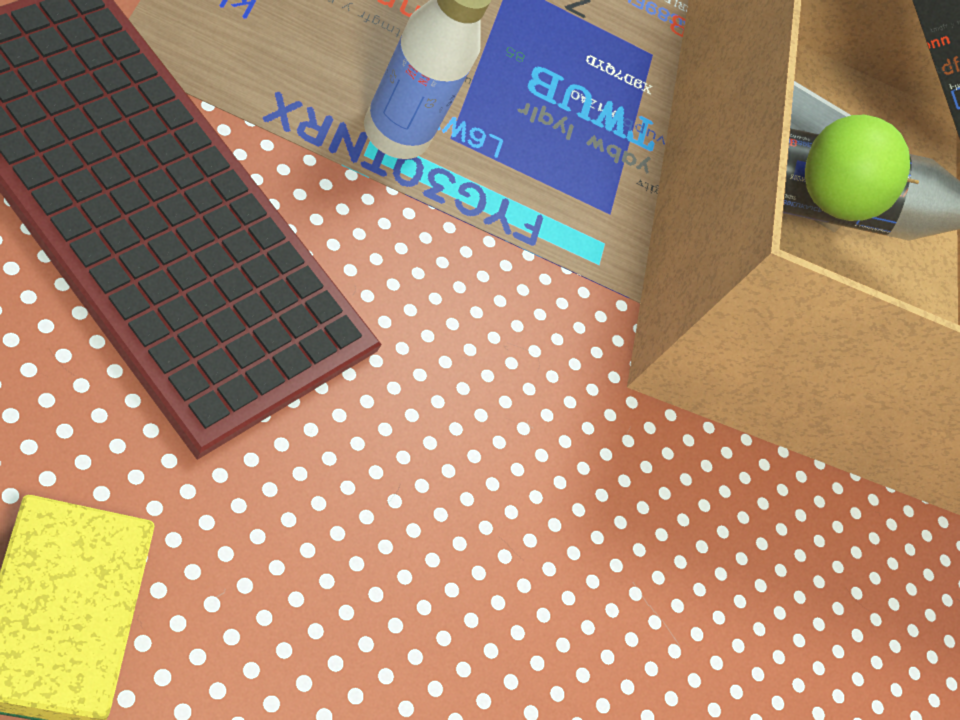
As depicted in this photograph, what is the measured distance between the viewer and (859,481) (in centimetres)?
82.5

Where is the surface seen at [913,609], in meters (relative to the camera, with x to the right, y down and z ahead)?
(0.282, 0.162, 0.793)

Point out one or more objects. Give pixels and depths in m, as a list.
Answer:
- bottle (424, 76): 0.736 m

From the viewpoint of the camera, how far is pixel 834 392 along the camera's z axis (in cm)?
74.6

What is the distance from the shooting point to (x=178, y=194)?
2.346ft

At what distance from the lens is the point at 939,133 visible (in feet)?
3.335

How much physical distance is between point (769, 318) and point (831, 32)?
1.299 feet

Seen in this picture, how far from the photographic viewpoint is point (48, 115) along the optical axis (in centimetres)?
71.1

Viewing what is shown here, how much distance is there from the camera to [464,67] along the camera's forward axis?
0.734 meters

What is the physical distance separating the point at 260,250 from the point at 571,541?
0.828 ft

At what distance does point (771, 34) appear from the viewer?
0.769 m

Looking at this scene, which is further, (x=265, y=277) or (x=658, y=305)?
(x=658, y=305)

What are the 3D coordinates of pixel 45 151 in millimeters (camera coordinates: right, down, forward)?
(-249, -120, 700)

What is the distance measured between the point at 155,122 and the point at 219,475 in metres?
0.222

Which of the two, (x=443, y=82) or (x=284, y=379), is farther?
(x=443, y=82)

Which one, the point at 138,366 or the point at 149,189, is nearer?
the point at 138,366

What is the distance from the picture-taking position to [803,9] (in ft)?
3.195

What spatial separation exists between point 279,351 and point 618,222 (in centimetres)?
27.6
